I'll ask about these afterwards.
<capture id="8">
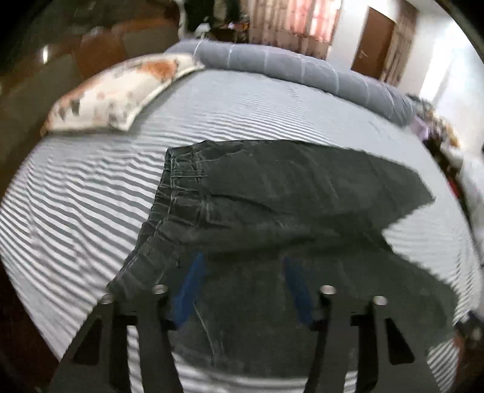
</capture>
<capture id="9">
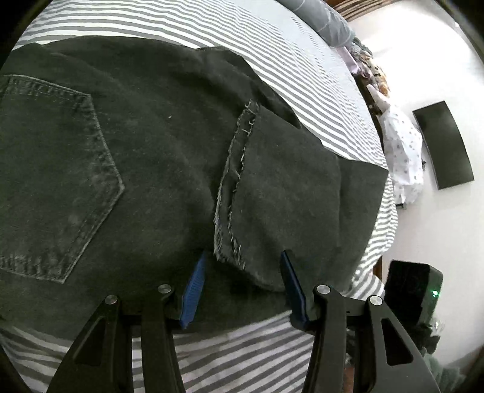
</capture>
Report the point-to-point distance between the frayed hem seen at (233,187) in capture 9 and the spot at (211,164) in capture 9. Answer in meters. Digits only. 0.022
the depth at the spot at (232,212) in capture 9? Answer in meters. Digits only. 0.120
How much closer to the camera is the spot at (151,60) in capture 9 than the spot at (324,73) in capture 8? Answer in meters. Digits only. 0.626
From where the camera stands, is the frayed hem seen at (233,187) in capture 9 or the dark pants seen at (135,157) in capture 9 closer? dark pants
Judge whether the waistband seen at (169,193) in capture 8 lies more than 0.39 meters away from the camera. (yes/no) no
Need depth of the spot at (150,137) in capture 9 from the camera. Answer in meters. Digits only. 0.093
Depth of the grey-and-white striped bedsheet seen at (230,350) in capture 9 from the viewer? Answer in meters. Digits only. 0.122
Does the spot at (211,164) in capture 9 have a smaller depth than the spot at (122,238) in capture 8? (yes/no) yes
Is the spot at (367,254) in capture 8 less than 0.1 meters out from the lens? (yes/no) no
